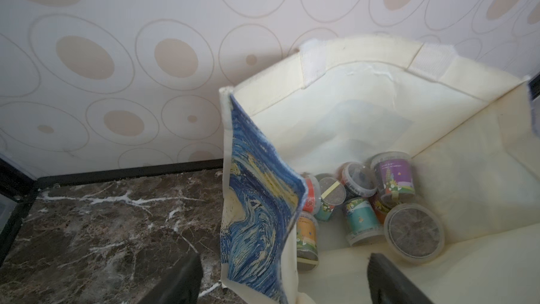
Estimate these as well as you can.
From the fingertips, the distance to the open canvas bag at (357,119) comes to two hundred fifty millimetres.
